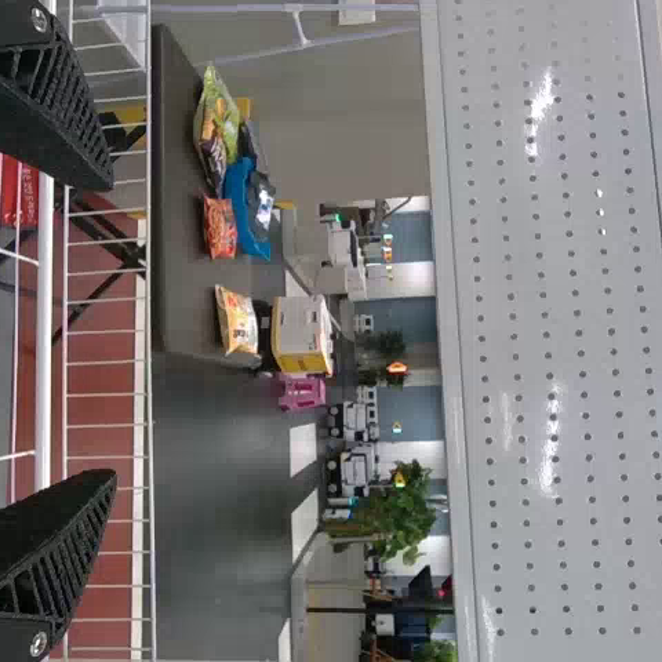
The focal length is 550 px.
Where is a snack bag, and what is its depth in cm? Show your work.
Position in the image: (237, 320)
Endpoints: (233, 293), (242, 350)
Apparent size = sqrt((242 - 233)^2 + (350 - 293)^2) = 58 px
Actual size: about 16.4 cm
Depth = focal length * actual size / apparent size = 550 * 16.4 / 58 = 155.5 cm
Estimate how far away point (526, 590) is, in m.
0.394
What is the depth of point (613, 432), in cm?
40.7
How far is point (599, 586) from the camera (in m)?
0.394
